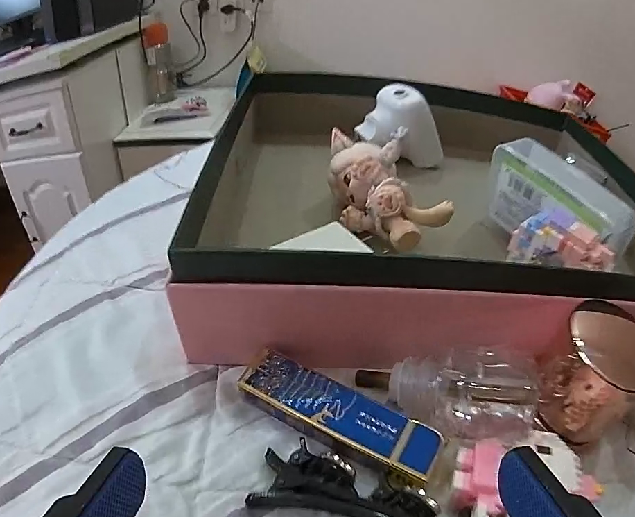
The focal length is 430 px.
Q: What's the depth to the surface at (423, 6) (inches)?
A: 43.2
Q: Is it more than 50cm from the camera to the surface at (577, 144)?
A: no
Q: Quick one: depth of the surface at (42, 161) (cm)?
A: 90.0
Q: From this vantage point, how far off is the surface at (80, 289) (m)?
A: 0.198
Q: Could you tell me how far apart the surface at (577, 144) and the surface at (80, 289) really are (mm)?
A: 380
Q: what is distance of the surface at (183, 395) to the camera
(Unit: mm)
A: 156
